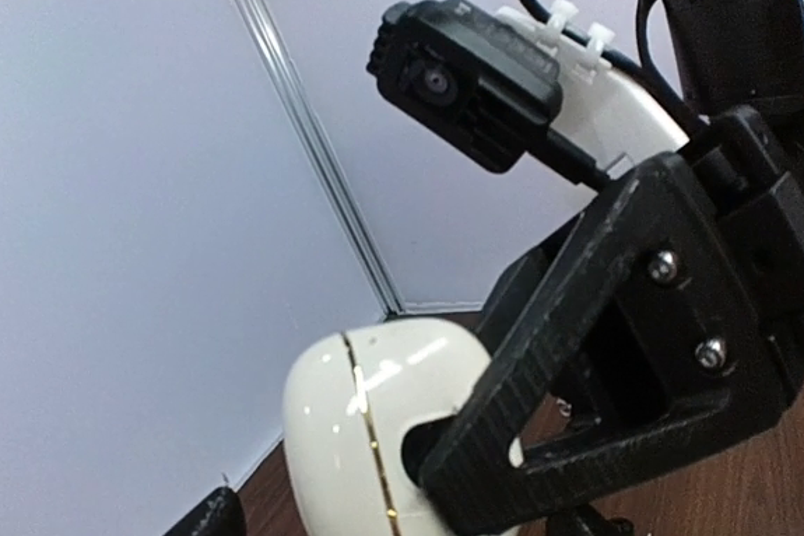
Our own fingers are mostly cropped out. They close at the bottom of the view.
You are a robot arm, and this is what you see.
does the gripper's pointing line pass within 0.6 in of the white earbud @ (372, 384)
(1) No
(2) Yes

1

